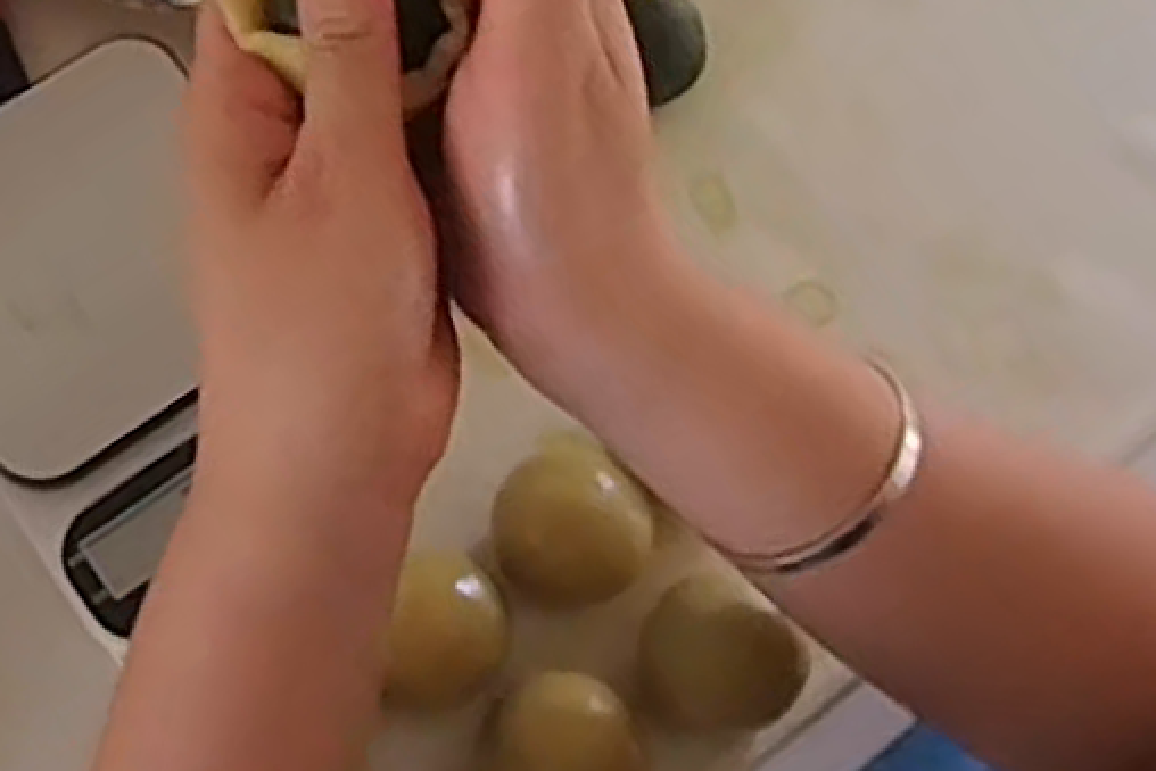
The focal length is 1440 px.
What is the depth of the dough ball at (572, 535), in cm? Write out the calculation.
Opposite edges: (570, 442), (570, 609)
Actual span ~ 5.2 cm
Span in pixels = 609 - 442 = 167 px
Distance from the camera = focal length * actual span / span in pixels = 1440 * 5.2 / 167 = 44.8 cm
